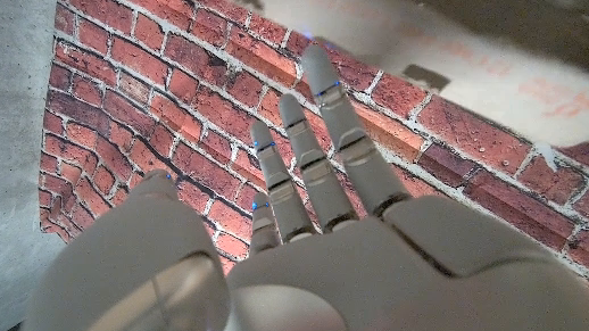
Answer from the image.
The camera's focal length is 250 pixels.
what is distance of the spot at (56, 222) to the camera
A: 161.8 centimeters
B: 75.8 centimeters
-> B
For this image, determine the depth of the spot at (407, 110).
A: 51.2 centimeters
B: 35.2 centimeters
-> A
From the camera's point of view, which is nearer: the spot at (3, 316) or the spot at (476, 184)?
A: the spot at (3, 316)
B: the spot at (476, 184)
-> B
